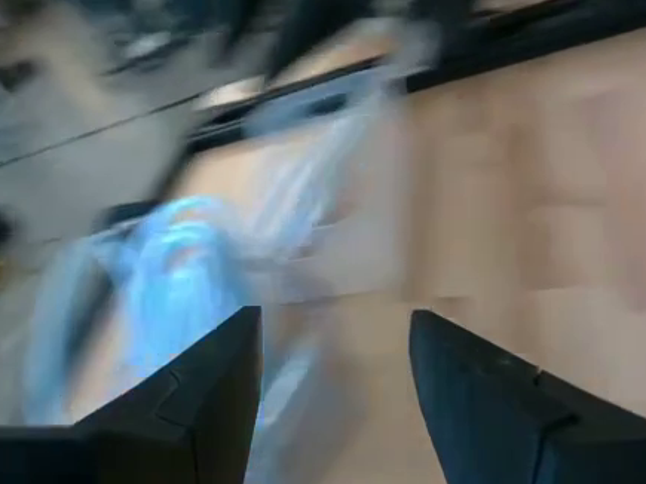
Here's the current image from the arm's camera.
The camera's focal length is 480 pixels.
the spot at (x=521, y=437) distance to camera = 6.5 cm
sensor-to-spot at (x=109, y=146) distance = 326.6 cm
the spot at (x=21, y=226) distance from viewpoint = 296.9 cm
